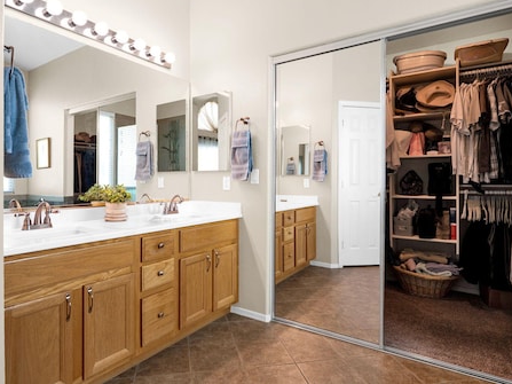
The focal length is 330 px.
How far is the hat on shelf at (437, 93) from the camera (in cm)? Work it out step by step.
Opposite edges: (414, 94), (455, 94)
Physical size ≈ 38.6 cm
Size in the image = 455 − 414 = 41 px
Depth = focal length × physical size / size in the image = 330 × 38.6 / 41 = 310.7 cm
